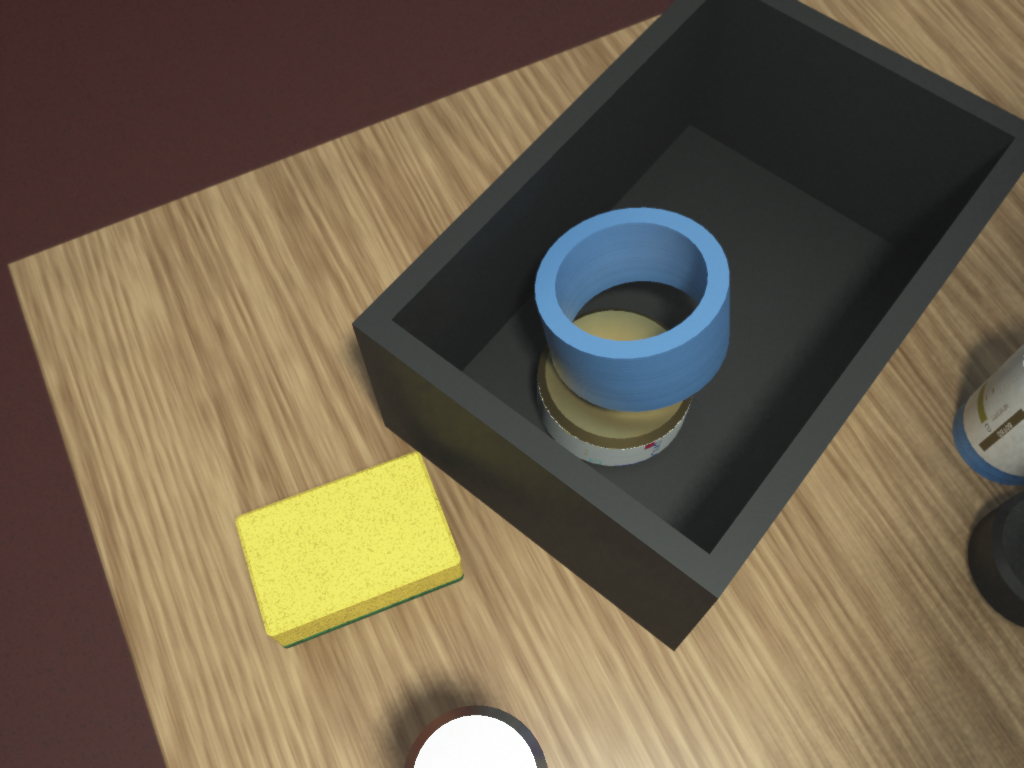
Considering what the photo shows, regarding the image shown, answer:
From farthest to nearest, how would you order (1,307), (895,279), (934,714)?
(1,307)
(895,279)
(934,714)

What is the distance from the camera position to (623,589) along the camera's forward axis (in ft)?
1.52

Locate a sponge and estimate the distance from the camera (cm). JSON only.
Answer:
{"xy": [348, 550], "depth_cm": 47.4}

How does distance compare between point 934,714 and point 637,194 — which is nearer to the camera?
point 934,714

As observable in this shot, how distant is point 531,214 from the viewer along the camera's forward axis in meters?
0.50

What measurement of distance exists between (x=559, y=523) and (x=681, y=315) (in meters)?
0.18

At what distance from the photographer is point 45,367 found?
1.838 feet

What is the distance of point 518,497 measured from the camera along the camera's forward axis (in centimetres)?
46.6

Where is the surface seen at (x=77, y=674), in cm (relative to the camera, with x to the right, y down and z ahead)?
(-52.5, 35.1, 114.9)

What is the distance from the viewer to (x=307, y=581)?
1.535 ft

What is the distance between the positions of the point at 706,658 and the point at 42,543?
1.02 metres

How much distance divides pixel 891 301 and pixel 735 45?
0.18 meters

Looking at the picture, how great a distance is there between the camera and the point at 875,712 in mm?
474

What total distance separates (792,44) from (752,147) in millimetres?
89

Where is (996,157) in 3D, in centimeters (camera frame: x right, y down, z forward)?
(25.1, -11.8, 49.4)

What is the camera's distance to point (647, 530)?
1.285 ft

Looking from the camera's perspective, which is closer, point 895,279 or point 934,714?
point 934,714

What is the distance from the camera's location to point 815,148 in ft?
1.88
